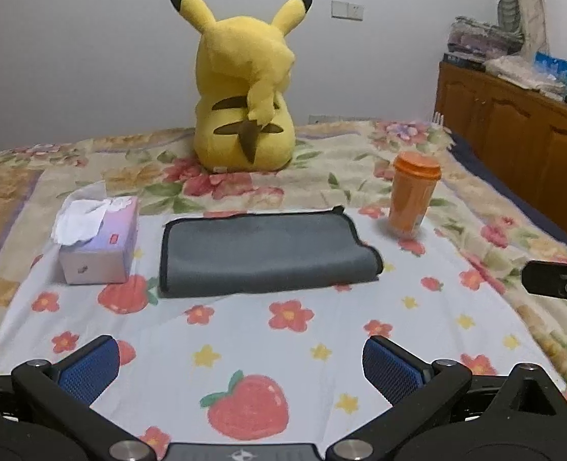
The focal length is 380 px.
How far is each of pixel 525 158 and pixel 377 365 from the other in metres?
1.658

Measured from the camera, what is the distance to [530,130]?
131.8 centimetres

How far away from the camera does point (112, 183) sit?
77.5 centimetres

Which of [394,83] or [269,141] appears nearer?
[269,141]

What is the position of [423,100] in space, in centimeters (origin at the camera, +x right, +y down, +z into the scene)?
(80.9, -74.0, 197.1)

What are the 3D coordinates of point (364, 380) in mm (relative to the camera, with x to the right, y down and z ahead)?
(86, 153, 365)

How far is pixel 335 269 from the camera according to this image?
1.639ft

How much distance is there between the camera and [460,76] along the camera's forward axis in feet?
5.638

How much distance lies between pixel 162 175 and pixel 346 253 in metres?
0.493

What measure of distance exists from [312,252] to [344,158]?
0.497 metres

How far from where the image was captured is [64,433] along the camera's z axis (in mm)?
59

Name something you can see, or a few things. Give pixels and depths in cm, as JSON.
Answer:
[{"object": "white flowered sheet", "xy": [291, 347], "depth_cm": 39.9}, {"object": "tissue box", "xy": [98, 240], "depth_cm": 44.2}, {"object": "orange cup", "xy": [414, 199], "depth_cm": 58.0}, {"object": "grey towel", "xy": [266, 253], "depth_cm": 53.0}, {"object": "yellow plush toy", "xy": [246, 103], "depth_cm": 78.6}, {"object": "wooden cabinet", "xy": [546, 143], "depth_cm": 124.2}]

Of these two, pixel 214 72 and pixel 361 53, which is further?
pixel 361 53

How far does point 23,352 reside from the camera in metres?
0.331

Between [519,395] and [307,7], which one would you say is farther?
[307,7]

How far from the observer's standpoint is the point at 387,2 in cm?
163.7

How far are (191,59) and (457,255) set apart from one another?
1486 mm

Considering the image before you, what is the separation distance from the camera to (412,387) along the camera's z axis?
10.3 cm
